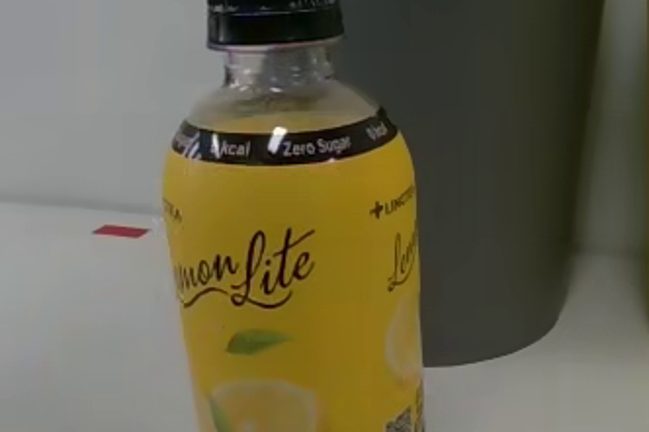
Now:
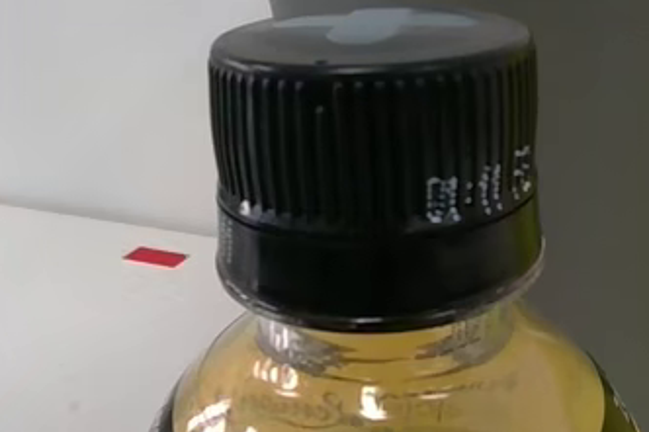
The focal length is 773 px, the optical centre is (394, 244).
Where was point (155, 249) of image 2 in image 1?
[119, 225]
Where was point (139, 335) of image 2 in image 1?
[111, 282]
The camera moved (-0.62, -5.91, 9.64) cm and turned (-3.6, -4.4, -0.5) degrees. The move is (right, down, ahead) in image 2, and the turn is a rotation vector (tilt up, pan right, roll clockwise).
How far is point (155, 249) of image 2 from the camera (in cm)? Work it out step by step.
Match in image 1: (119, 225)
Lens distortion: small
With the camera's turn undone = (119, 225) rotated by (3.6, 4.4, 0.5) degrees = (184, 175)
Shift in y = 175 − 249 = -74 px
Pixels from centre = 175 − 244 = -69 px
Depth = (focal length × move down − pixels from centre × move ahead) ÷ shift = (773 × (-5.91) − (-69) × 9.64) ÷ (-74) = (-4568.43 − (-665.16)) ÷ (-74) = -3903.27 ÷ (-74) = 52.7 cm
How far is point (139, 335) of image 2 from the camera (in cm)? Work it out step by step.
Match in image 1: (111, 282)
Lens distortion: small
With the camera's turn undone = (111, 282) rotated by (3.6, 4.4, 0.5) degrees = (177, 231)
Shift in y = 231 − 335 = -104 px
Pixels from centre = 231 − 244 = -13 px
Depth = (focal length × move down − pixels from centre × move ahead) ÷ shift = (773 × (-5.91) − (-13) × 9.64) ÷ (-104) = (-4568.43 − (-125.32)) ÷ (-104) = -4443.11 ÷ (-104) = 42.7 cm
